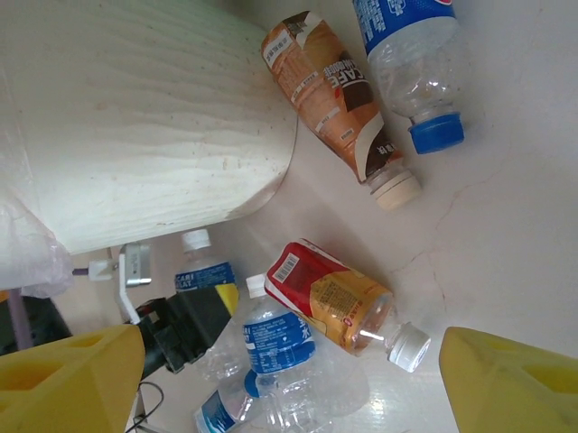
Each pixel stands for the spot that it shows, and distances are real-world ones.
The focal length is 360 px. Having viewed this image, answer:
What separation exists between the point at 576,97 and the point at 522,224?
77mm

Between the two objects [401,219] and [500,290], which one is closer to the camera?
[500,290]

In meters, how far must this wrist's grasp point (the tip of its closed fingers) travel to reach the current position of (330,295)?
0.18

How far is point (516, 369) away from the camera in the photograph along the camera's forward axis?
0.07 m

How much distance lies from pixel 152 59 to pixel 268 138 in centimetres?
11.8

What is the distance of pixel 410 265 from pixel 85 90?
25.0 cm

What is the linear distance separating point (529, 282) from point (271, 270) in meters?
0.18

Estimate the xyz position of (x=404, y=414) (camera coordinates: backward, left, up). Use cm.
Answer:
(-29.5, -9.8, -16.6)

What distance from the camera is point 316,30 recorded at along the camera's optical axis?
26.4 centimetres

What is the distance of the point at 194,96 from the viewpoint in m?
0.25

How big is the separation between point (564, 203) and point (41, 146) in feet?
0.97

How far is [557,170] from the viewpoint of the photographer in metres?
0.21

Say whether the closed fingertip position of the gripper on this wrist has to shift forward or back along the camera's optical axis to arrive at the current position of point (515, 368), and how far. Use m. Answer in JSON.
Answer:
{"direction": "back", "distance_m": 0.025}

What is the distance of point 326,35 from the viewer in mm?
264

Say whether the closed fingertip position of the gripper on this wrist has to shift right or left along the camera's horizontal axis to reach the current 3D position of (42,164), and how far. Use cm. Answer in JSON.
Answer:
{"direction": "left", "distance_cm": 13.3}

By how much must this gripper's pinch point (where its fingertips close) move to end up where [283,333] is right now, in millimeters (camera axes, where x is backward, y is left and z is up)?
(-227, 5, -72)

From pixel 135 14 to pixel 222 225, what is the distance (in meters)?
0.26

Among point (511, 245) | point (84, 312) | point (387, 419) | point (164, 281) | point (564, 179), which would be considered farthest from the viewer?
point (84, 312)

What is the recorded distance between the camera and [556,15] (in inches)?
7.89

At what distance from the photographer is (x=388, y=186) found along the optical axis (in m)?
0.25

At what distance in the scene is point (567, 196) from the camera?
0.20 m

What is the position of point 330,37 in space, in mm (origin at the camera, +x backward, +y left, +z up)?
(-265, -32, 135)

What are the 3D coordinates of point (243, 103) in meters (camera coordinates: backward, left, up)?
(-0.288, 0.036, 0.092)

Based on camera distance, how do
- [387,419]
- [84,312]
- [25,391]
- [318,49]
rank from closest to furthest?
[25,391]
[318,49]
[387,419]
[84,312]

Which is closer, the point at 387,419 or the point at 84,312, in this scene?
the point at 387,419

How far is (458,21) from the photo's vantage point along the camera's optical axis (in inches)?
9.27

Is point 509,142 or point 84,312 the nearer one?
point 509,142
